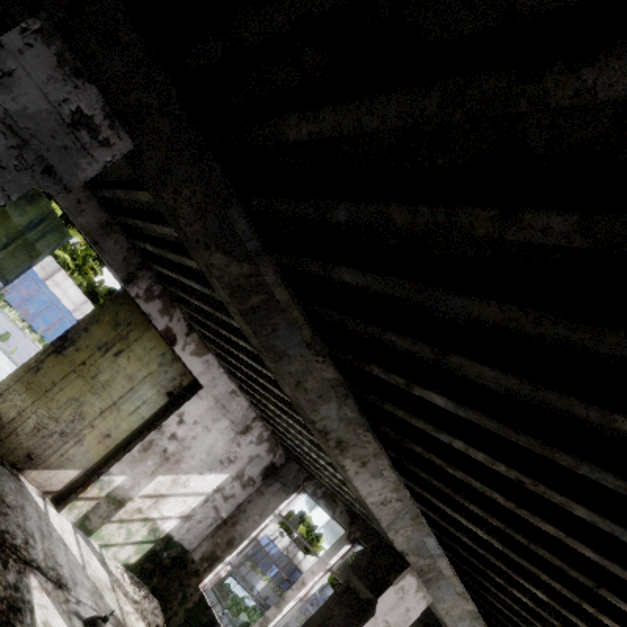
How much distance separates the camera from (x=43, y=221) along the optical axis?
954 cm

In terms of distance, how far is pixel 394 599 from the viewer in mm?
5702

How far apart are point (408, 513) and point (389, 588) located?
924mm

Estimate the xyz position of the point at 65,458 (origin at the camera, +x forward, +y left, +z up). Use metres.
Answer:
(9.58, 5.10, -2.99)

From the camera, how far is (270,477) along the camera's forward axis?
12.3 m

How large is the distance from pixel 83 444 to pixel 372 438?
24.3 ft

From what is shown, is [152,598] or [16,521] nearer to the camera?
[16,521]

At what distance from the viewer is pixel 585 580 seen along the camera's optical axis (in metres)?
3.88

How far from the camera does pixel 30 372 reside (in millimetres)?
8854

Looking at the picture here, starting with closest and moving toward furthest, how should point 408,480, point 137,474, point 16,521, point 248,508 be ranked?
1. point 408,480
2. point 16,521
3. point 137,474
4. point 248,508

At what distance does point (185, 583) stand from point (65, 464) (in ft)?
12.9

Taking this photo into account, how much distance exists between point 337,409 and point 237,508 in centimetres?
858

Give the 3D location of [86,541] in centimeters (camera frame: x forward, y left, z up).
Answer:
(969, 471, -476)

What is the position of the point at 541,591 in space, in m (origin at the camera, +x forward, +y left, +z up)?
(4.81, -2.05, -2.56)

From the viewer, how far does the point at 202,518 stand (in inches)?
452

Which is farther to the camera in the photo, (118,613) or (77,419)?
(77,419)

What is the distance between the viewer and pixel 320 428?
4.66m

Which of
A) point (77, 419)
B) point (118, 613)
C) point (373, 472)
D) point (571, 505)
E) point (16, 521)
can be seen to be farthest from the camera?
point (77, 419)

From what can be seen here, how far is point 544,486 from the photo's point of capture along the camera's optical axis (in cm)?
337

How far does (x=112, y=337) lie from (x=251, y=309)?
6.75 m

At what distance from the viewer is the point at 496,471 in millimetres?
4113

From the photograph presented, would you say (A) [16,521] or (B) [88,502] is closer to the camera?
(A) [16,521]

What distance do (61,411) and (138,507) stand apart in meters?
2.82
